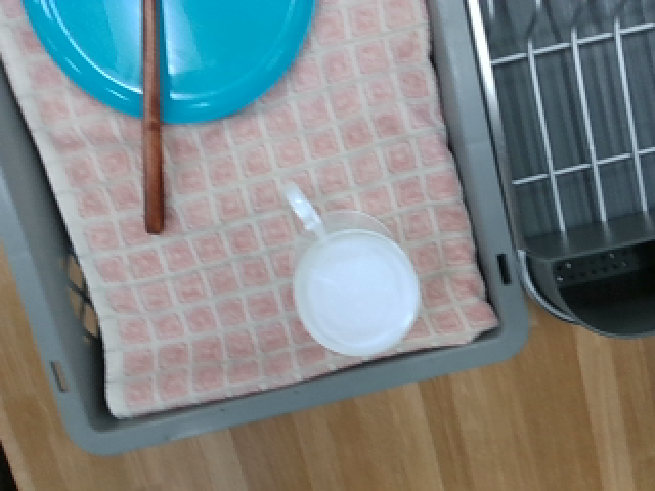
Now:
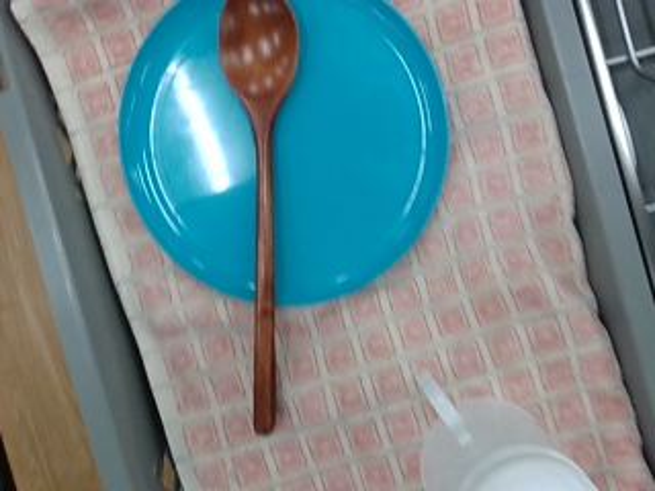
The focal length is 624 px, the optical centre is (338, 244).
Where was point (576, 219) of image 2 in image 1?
[432, 56]
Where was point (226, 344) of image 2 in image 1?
[121, 158]
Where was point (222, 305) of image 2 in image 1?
[114, 121]
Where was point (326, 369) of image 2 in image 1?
[210, 183]
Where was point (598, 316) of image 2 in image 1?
[446, 142]
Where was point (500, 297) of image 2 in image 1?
[364, 124]
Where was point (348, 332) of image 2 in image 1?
[230, 150]
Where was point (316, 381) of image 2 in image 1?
[201, 192]
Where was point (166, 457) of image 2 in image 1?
[71, 254]
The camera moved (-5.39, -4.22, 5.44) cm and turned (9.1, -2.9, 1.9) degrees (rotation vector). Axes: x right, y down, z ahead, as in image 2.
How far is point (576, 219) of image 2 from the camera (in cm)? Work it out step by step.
Match in image 1: (432, 56)
Lens distortion: small
With the camera's turn undone = (432, 56) rotated by (-9.1, 2.9, -1.9) degrees = (456, 155)
Shift in x = 456 - 576 = -120 px
Pixels from centre = 456 - 338 = 118 px
Depth = (focal length · move right - pixels from centre · move ahead) / shift = (624 · (-5.39) - 118 · 5.44) / (-120) = (-3363.36 - 641.92) / (-120) = -4005.28 / (-120) = 33.4 cm
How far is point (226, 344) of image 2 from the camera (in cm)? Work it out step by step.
Match in image 1: (121, 158)
Lens distortion: small
With the camera's turn undone = (121, 158) rotated by (-9.1, 2.9, -1.9) degrees = (156, 265)
Shift in y = 265 - 344 = -79 px
Pixels from centre = 265 - 244 = 21 px
Depth = (focal length · move down - pixels from centre · move ahead) / shift = (624 · (-4.22) - 21 · 5.44) / (-79) = (-2633.28 - 114.24) / (-79) = -2747.52 / (-79) = 34.8 cm
